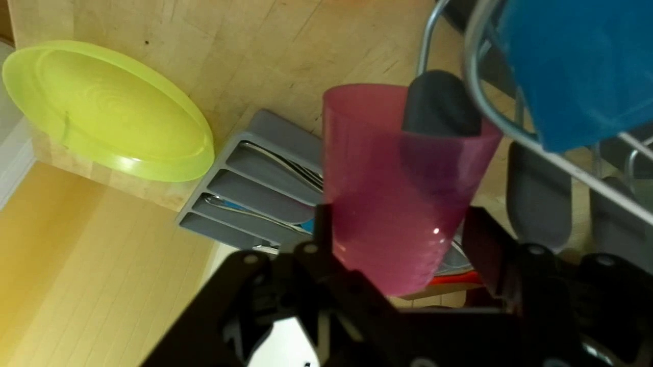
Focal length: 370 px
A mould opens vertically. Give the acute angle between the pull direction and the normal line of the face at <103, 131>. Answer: 4°
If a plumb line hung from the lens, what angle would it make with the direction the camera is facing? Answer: 58°
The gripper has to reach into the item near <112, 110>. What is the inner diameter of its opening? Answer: 17.9 centimetres
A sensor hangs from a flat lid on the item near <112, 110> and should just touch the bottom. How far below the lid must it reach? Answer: 2.0 centimetres
